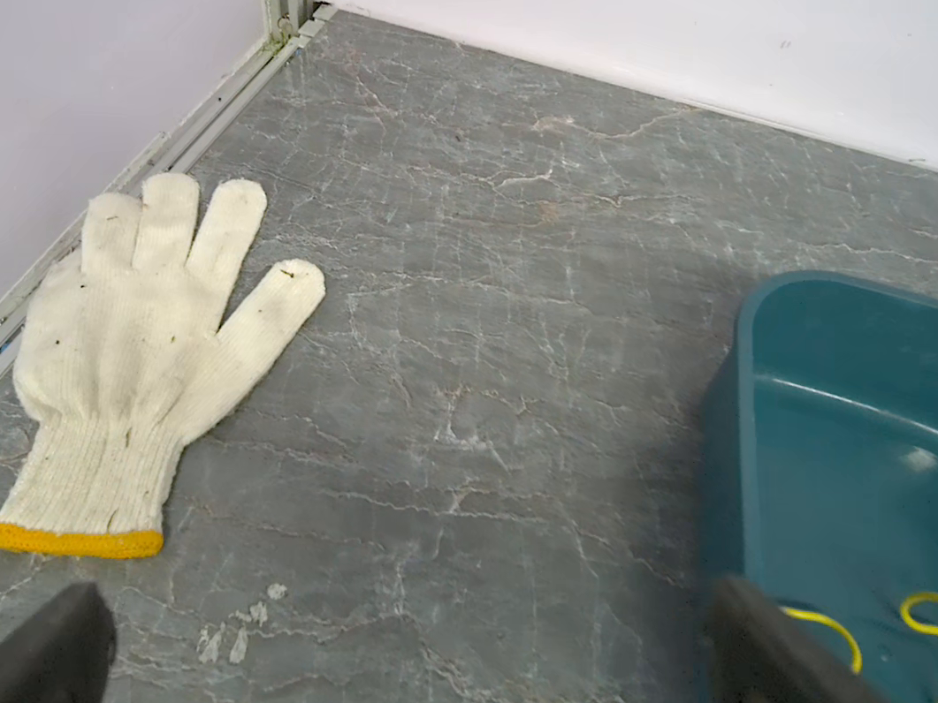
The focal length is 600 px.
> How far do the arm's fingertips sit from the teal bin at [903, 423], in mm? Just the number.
315
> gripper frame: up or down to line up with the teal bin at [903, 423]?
down
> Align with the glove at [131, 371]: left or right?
left
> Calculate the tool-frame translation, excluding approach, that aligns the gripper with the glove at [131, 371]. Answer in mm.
121 to the left, 74 down
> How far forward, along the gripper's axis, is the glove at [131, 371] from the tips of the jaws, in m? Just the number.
0.174
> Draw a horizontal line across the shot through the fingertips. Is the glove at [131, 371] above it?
yes
